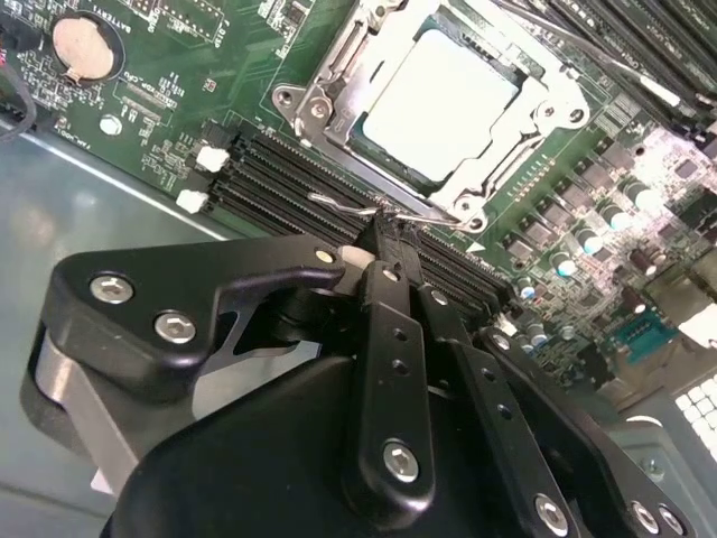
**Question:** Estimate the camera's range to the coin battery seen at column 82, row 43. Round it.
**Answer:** About 0.15 meters.

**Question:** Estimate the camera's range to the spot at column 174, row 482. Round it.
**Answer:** About 0.05 meters.

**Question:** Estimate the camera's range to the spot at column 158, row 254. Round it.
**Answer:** About 0.08 meters.

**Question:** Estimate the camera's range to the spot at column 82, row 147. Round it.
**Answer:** About 0.18 meters.

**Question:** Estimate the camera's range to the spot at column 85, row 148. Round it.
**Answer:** About 0.18 meters.

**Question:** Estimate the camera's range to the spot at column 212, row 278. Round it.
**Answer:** About 0.08 meters.

